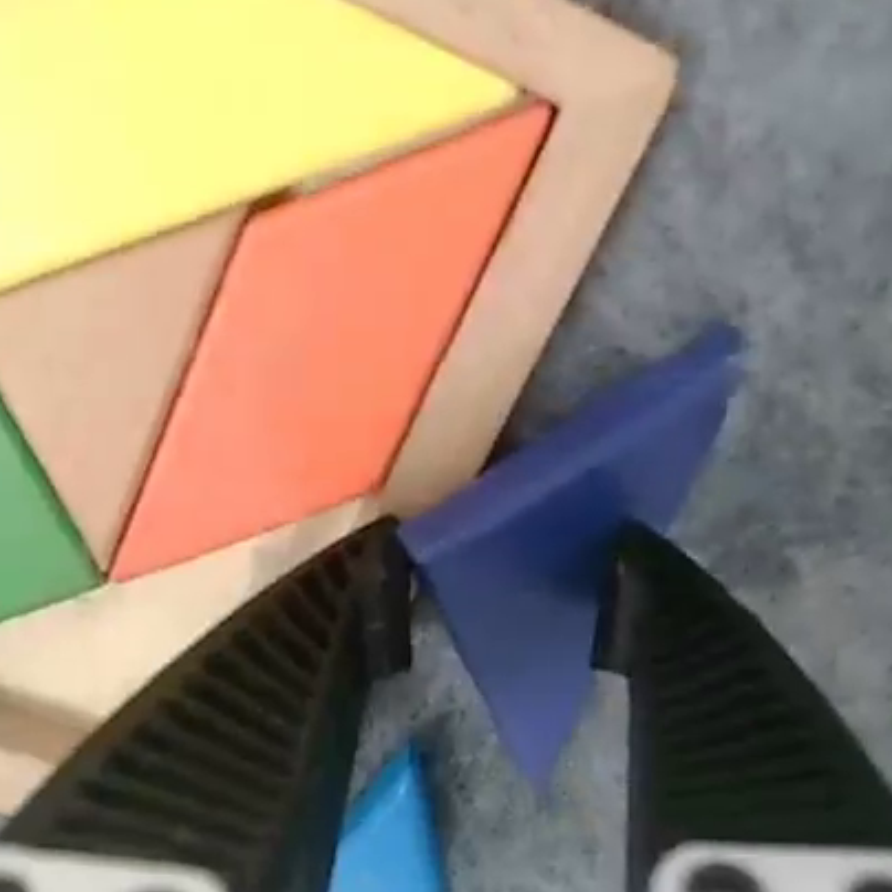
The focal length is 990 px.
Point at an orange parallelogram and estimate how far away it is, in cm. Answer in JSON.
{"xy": [336, 341], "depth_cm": 11.3}
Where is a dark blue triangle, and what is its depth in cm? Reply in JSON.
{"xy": [557, 508], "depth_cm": 11.4}
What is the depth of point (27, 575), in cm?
12.0
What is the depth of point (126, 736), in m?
0.089
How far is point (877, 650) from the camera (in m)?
0.134
